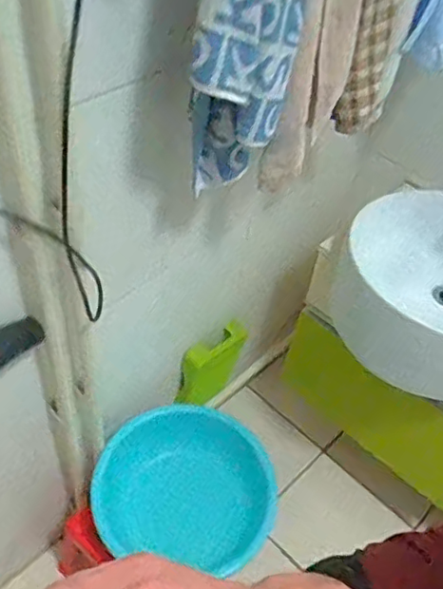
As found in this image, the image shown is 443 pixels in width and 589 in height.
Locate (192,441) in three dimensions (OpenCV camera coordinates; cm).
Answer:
(-6.4, 31.8, 126.9)

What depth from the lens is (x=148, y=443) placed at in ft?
4.040

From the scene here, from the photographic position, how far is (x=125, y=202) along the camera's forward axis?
4.097 ft

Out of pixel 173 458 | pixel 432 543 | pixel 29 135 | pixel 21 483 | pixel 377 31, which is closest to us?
pixel 432 543

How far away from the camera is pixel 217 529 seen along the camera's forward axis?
119.7cm

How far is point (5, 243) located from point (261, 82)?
1.279 feet

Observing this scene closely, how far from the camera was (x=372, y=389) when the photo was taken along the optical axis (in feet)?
4.713

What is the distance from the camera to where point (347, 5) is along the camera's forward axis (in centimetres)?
75.4

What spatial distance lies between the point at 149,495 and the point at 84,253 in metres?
0.549

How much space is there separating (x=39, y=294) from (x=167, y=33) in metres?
0.437

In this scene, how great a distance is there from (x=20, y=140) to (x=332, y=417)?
1.151 metres

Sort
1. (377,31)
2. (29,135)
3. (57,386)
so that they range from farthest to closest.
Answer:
(57,386) > (377,31) > (29,135)

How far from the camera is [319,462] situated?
66.08 inches

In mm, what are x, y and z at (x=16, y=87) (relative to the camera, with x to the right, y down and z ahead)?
(-222, -223, 633)

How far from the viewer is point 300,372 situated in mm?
1545

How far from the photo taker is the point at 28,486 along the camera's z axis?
148.1 cm

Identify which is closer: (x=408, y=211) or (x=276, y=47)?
(x=276, y=47)

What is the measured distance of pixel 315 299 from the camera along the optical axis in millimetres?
1376

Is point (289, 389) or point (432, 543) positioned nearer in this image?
point (432, 543)

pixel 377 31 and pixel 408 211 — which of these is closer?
pixel 377 31

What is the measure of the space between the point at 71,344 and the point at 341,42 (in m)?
0.623

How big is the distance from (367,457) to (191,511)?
57.5cm

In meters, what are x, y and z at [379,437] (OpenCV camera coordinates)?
(0.397, 0.363, 1.512)
